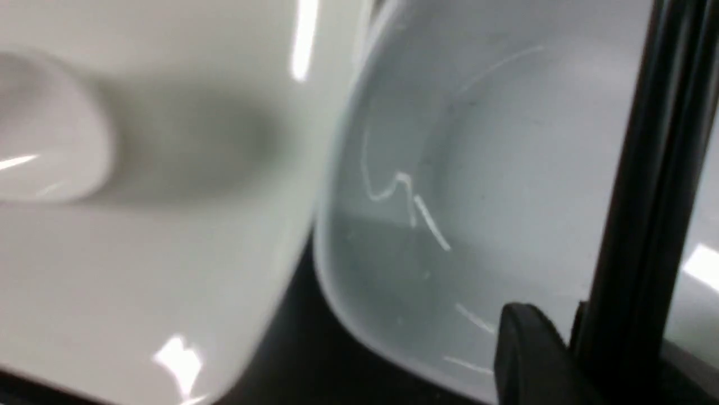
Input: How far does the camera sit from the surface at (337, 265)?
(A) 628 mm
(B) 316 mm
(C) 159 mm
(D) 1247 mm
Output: (C)
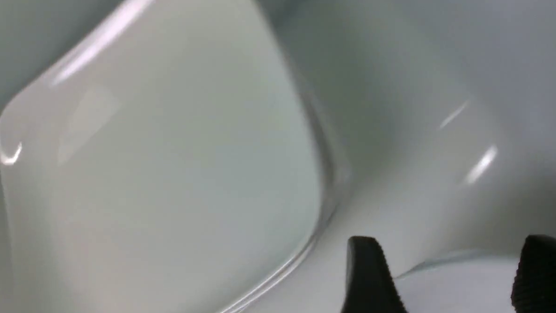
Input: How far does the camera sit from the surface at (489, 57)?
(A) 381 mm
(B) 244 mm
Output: (B)
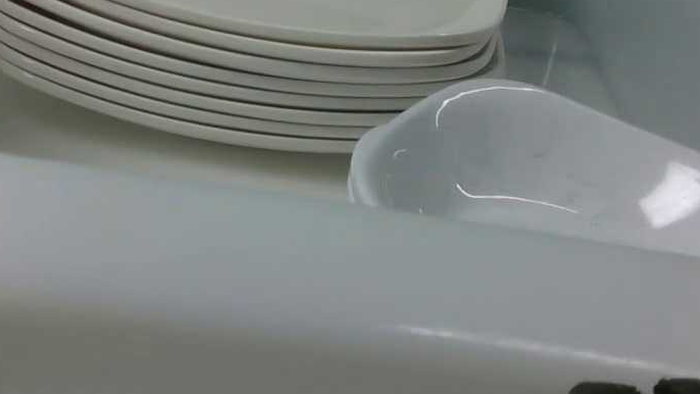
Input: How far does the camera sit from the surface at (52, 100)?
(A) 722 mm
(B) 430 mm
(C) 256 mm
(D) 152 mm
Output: (B)
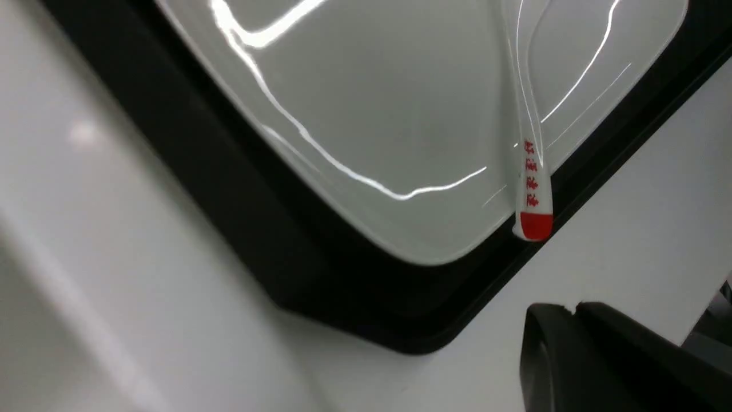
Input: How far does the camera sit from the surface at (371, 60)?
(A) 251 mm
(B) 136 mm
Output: (A)
